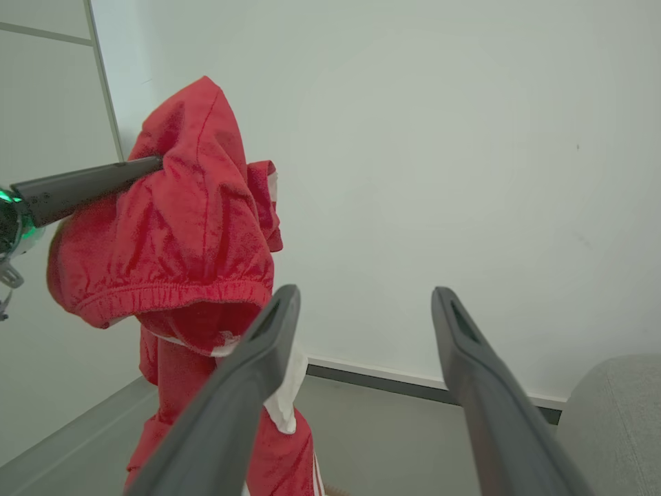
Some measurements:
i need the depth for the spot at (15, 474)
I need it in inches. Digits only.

27.5

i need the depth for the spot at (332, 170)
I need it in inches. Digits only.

30.7

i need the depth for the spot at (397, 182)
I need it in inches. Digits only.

27.8

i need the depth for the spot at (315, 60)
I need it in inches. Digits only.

29.0

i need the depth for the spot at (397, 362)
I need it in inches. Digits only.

32.1

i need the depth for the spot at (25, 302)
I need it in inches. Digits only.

28.5

